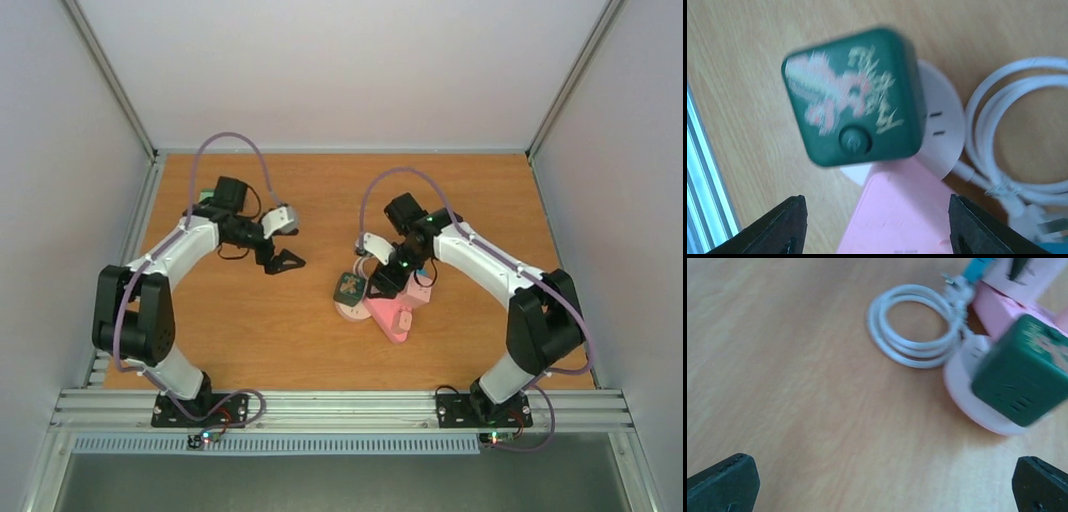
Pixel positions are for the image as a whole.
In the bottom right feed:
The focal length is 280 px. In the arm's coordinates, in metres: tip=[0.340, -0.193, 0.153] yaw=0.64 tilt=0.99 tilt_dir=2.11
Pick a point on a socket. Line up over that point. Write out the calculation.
Socket: pixel (959, 380)
Going straight down, the gripper lands at: (858, 506)
Offset right in the picture ≈ 0.081 m
Offset up in the picture ≈ 0.098 m
Picture right, in the arm's axes = (cos(yaw), sin(yaw)) = (cos(0.64), sin(0.64)) = (0.802, 0.597)
Picture up, in the arm's axes = (-sin(yaw), cos(yaw)) = (-0.597, 0.802)
Move = offset right × picture right + offset up × picture up = 0.081 × (0.802, 0.597) + 0.098 × (-0.597, 0.802) = (0.006, 0.127) m
New position = tip + move = (0.340, -0.193) + (0.006, 0.127) = (0.346, -0.066) m
Length of the move = √(0.006² + 0.127²) = 0.127 m
Lined up already (within 0.02 m)? 0.127 ≥ 0.02, so no
